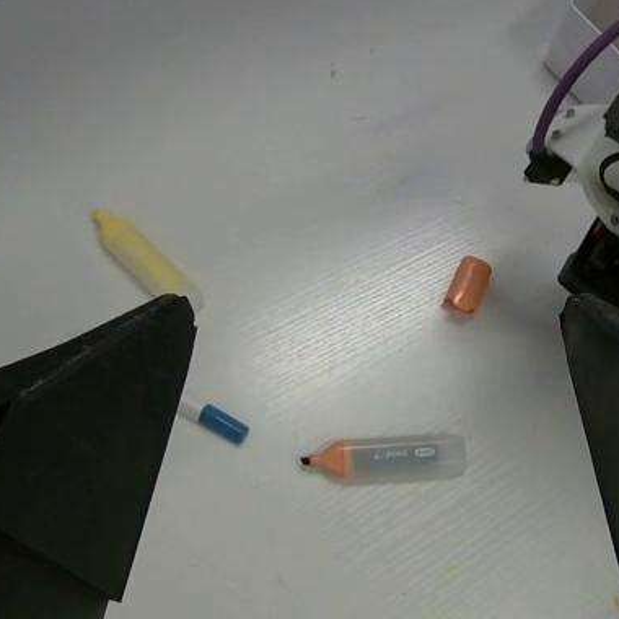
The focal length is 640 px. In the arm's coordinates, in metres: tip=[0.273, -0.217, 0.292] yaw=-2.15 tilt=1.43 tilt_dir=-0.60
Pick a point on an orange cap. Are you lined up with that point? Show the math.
Orange cap: pixel (466, 292)
Spot straight below the gripper: (320, 495)
Offset right in the picture ~ 0.094 m
Offset up in the picture ~ 0.133 m
Picture right, in the arm's axes = (cos(yaw), sin(yaw)) = (cos(-2.15), sin(-2.15)) = (-0.547, -0.837)
Picture up, in the arm's axes = (-sin(yaw), cos(yaw)) = (0.837, -0.547)
Move = offset right * picture right + offset up * picture up = 0.094 * (-0.547, -0.837) + 0.133 * (0.837, -0.547) = (0.060, -0.151) m
Target = tip + move = (0.273, -0.217) + (0.060, -0.151) = (0.333, -0.368) m
Distance to move = sqrt(0.060**2 + (-0.151)**2) = 0.162 m
Lined up (within 0.02 m)? 0.162 >= 0.02, so no
